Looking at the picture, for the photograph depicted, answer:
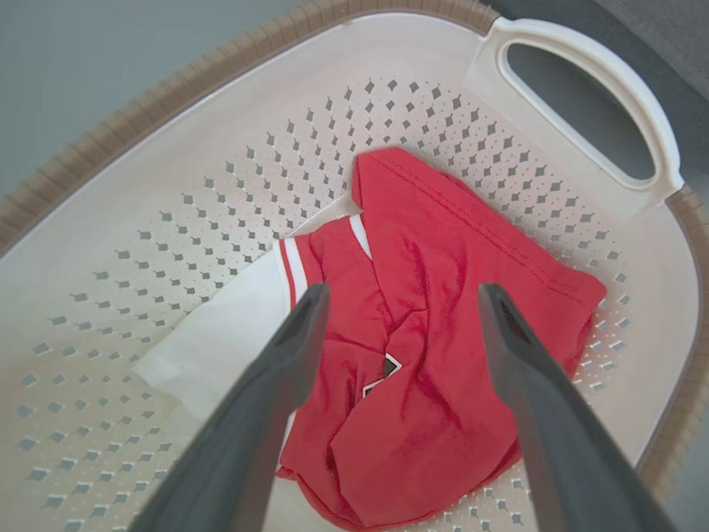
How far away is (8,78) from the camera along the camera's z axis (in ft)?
1.043

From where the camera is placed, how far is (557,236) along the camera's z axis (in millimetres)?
223

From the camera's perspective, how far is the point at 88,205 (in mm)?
162

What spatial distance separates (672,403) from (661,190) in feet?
0.324

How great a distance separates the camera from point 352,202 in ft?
0.966

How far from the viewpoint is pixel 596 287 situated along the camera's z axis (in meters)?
0.195

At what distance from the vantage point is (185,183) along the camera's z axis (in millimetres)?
194

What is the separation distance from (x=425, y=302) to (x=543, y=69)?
0.145m

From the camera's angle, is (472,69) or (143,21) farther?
(143,21)

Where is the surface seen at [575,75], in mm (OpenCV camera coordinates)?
(108, -94, 172)

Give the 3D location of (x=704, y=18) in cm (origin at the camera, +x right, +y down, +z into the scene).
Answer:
(20.9, -15.0, 19.4)

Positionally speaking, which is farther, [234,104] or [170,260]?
[170,260]

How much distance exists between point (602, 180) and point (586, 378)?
0.107 meters

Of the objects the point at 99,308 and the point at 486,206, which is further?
the point at 486,206

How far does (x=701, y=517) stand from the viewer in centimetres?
26.2

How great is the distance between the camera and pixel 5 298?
6.01 inches

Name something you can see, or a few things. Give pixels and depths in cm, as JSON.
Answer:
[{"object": "clothing", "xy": [446, 250], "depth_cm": 23.8}]

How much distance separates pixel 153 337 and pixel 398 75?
0.216 metres
